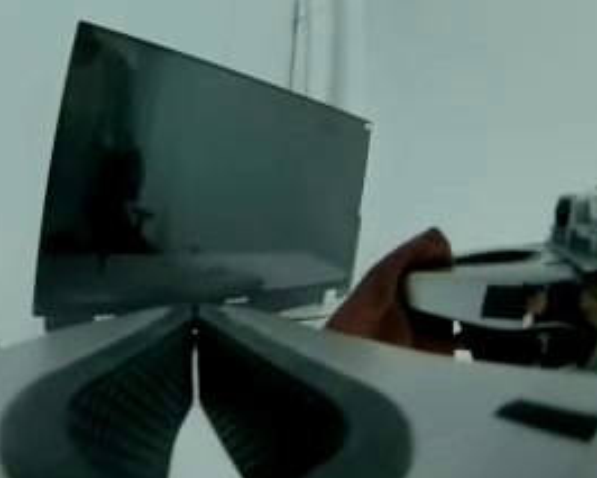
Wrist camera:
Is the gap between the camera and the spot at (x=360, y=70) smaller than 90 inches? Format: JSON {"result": true}
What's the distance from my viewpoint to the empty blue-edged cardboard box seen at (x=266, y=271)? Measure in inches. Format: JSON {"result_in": null}
